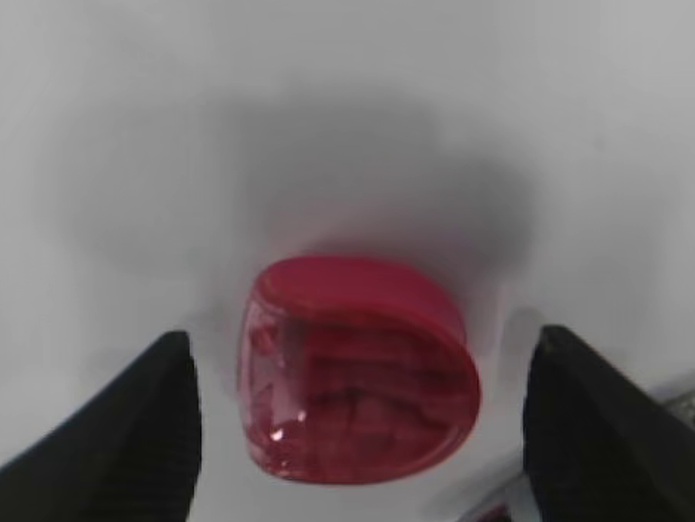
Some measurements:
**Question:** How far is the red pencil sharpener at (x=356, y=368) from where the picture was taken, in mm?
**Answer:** 123 mm

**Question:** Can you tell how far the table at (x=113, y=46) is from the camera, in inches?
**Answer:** 4.6 in

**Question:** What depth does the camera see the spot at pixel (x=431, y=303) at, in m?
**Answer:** 0.123 m

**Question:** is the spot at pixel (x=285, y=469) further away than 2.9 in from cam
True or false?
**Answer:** true

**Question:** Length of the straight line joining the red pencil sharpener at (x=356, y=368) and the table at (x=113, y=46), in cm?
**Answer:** 6.6 cm

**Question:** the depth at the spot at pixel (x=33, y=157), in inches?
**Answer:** 4.9 in

